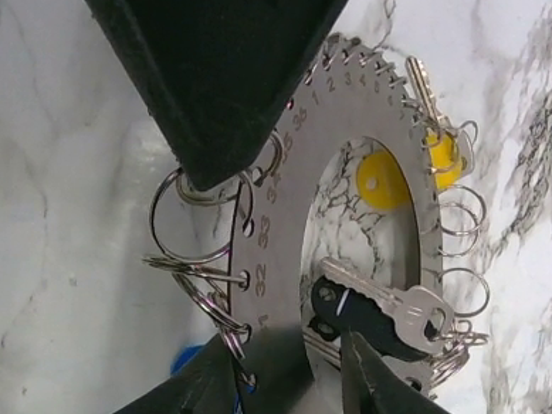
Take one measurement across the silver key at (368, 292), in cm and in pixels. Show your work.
Physical size: about 5.1 cm
Opposite edges: (321, 268), (444, 330)
Size in pixels = sqrt((444 - 321)^2 + (330 - 268)^2) = 138 px
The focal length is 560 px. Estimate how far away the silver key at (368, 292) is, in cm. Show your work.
Distance from the camera = focal length * physical size / size in pixels = 560 * 5.1 / 138 = 20.7 cm
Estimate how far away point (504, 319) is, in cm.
25.2
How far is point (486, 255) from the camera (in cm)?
24.5
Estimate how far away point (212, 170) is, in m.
0.096
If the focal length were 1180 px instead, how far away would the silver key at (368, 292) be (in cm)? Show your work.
Distance from the camera = focal length * physical size / size in pixels = 1180 * 5.1 / 138 = 43.6 cm
